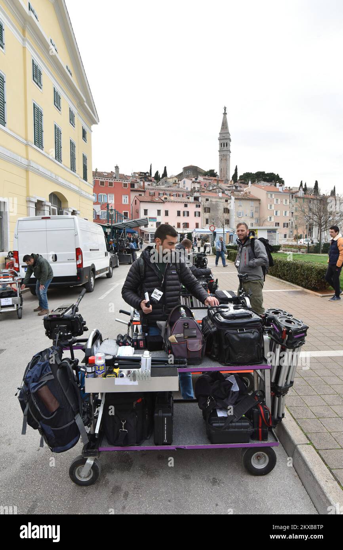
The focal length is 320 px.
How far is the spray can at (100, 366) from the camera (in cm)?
255.9
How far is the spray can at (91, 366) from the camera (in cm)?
259.2
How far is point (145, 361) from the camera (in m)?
2.59
